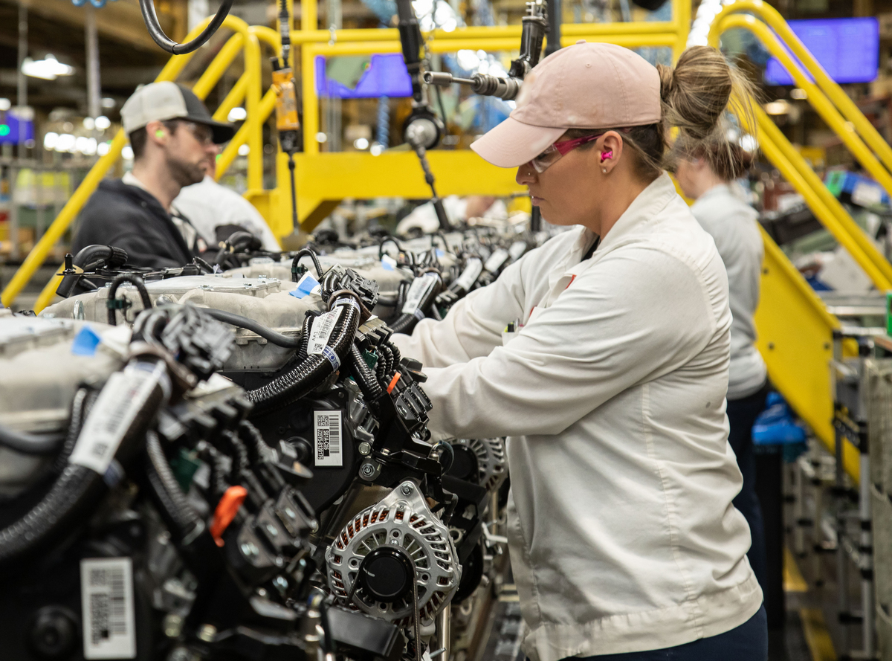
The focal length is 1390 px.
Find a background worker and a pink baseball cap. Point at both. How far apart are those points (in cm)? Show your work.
Background worker: pixel (743, 303), depth ≈ 342.9 cm
Pink baseball cap: pixel (574, 101), depth ≈ 196.6 cm
Offset across the image ≈ 61.1 cm
Depth offset = 342.9 - 196.6 = 146.3 cm
Distance = √(offset across the image² + depth offset²) = √(61.1² + 146.3²) = 158.5 cm
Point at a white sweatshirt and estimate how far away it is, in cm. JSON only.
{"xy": [740, 280], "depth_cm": 340.4}
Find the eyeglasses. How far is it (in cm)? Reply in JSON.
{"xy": [559, 152], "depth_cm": 199.4}
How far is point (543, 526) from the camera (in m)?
1.99
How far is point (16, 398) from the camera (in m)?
1.55
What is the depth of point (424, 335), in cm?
220.4
